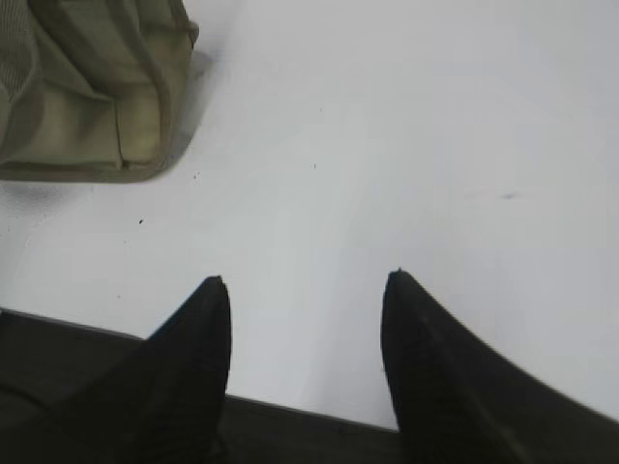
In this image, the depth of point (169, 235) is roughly 368mm.
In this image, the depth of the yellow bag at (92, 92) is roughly 349mm.
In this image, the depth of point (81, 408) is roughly 67mm.
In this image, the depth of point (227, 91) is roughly 429mm.
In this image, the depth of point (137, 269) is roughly 356mm.
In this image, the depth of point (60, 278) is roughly 354mm.
